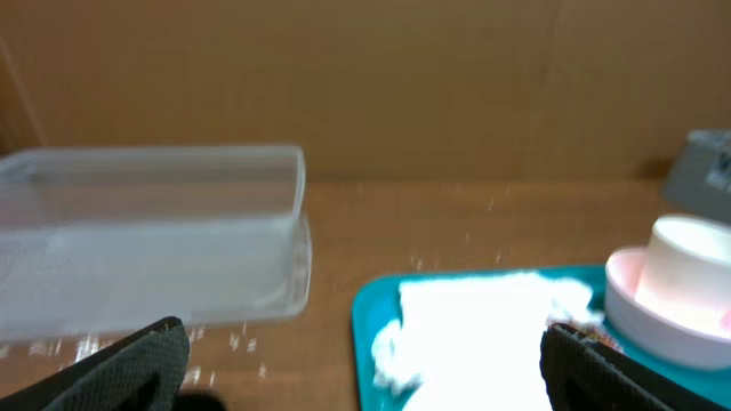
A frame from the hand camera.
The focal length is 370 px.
How far should I advance the hand so its fingertips are level with the teal tray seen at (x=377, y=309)?
=> 20.5 cm
Left/right offset of the teal tray with respect to the end effector?
=> Right 1.1 cm
In this wrist-cam shot, is the white bowl seen at (x=689, y=347) on the left or the right side of the fingers?
=> Right
